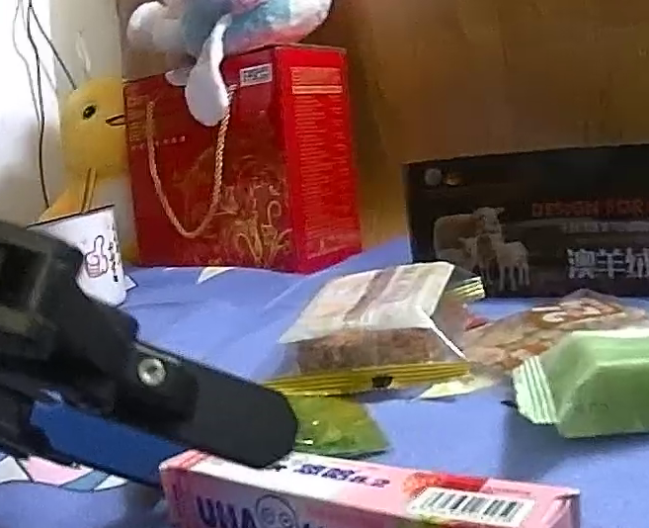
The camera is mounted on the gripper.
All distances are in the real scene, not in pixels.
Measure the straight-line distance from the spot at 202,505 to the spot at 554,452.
roughly 108 mm
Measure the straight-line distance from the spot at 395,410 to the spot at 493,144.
roughly 426 mm
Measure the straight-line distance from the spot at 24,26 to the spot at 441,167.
roughly 764 mm
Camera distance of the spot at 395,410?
roughly 271 mm
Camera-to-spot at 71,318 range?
roughly 124 mm
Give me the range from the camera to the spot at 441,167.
roughly 435 mm
